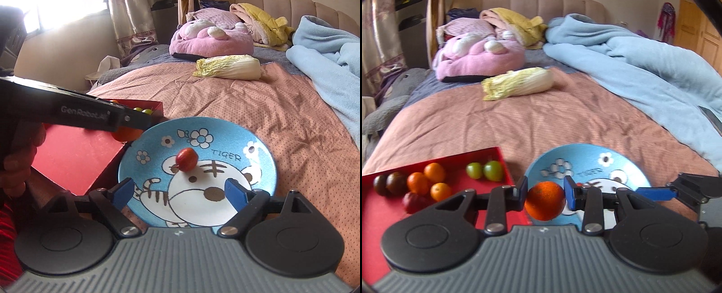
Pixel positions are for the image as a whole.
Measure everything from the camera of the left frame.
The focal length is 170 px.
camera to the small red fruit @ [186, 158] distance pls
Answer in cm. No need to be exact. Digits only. 22
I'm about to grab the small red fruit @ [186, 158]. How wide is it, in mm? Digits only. 31
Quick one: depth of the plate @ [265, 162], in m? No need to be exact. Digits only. 0.20
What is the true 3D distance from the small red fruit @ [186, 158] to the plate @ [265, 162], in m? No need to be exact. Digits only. 0.11
